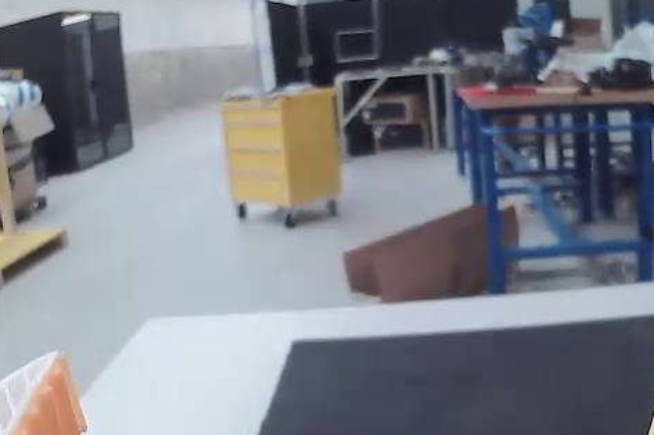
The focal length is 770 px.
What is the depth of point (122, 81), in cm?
794.8
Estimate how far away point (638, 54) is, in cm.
309.2
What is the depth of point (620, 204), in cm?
441.8
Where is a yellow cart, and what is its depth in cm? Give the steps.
Pixel: (280, 136)
Opposite edges: (227, 165), (340, 154)
Span in pixels = √((340 − 227)² + (165 − 154)²) = 114 px
True span ≈ 79.4 cm
Distance from the camera = focal length × true span ÷ span in pixels = 770 × 79.4 ÷ 114 = 536.3 cm
